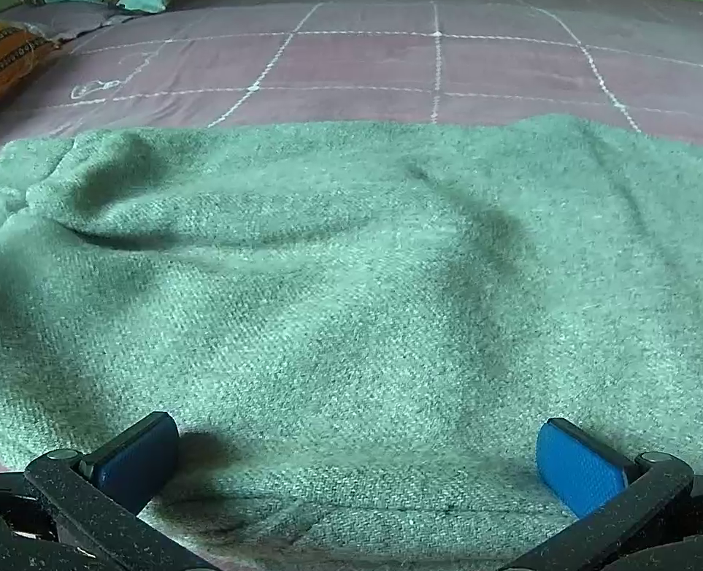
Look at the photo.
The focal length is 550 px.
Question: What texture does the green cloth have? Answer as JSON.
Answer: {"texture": "coarse, flecked weave"}

Question: Which one is more distant from the lens: the spot at pixel (107, 176) or the spot at pixel (449, 438)?
Answer: spot at pixel (107, 176)

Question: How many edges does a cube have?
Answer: A cube has twelve edges.

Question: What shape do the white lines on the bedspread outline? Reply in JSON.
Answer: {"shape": "four-sided boxes"}

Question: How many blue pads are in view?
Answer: There are two blue pads.

Question: Which one is more in the foreground, the pink checked bed at (433, 44) or the spot at pixel (488, 561)?
Answer: spot at pixel (488, 561)

